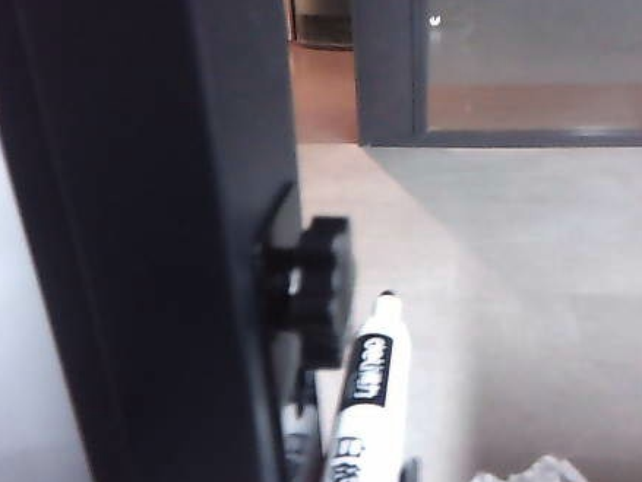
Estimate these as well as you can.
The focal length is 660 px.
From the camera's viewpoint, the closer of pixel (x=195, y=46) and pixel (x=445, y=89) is pixel (x=195, y=46).
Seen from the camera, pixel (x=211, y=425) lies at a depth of 97 mm.
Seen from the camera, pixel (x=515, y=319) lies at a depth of 1558 mm.
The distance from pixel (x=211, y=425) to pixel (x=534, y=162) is 2470 mm.
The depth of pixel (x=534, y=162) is 2413 mm.
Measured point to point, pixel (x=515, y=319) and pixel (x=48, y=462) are 1522 mm apart.
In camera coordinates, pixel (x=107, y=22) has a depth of 75 mm.
